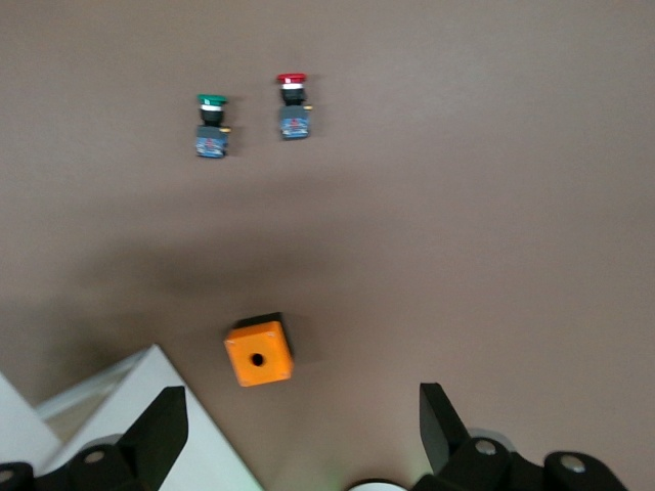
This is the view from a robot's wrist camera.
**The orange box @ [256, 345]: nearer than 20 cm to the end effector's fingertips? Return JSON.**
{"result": false}

